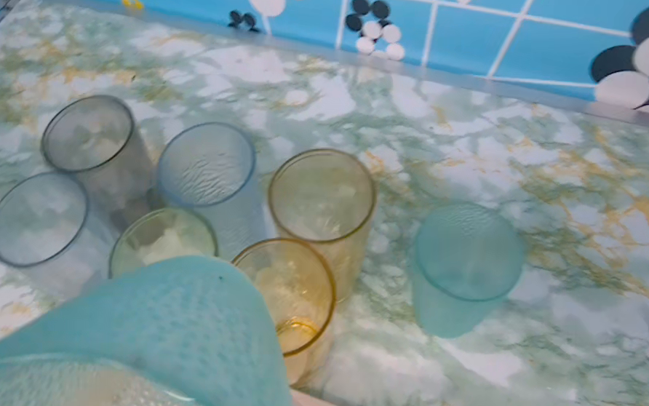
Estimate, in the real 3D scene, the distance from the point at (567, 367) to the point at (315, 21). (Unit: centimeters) They're about 48.7 centimeters apart.
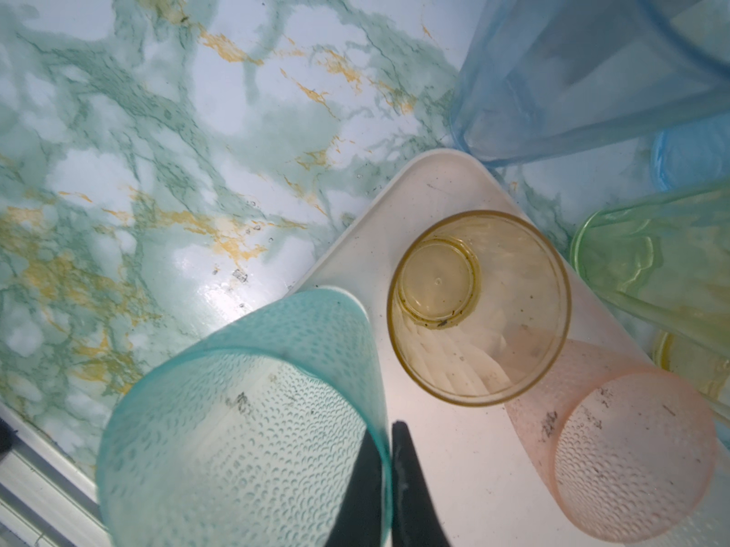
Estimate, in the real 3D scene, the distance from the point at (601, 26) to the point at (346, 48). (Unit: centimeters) They're about 15.7 centimeters apart.
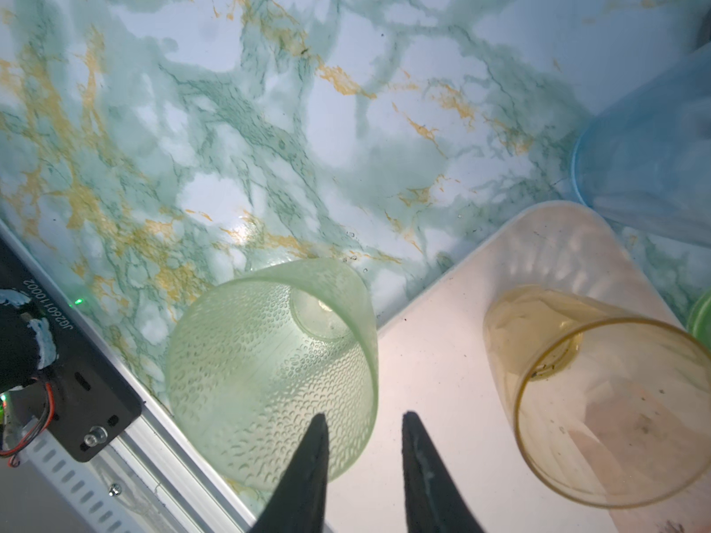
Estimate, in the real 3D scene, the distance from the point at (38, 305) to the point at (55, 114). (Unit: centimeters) They're about 12.5 centimeters apart.
